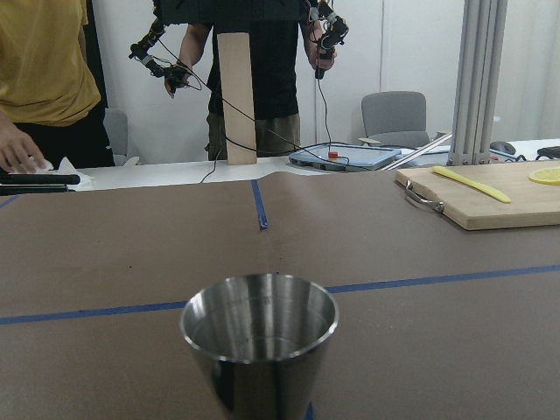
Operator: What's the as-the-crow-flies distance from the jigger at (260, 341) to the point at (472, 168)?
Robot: 62.2 cm
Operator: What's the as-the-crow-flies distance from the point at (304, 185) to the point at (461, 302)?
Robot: 38.6 cm
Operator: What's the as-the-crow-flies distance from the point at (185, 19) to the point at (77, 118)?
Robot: 45.8 cm
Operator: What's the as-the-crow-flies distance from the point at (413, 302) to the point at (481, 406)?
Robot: 11.1 cm
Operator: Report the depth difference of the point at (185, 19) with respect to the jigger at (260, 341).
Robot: 102.3 cm
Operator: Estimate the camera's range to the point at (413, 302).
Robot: 33.7 cm
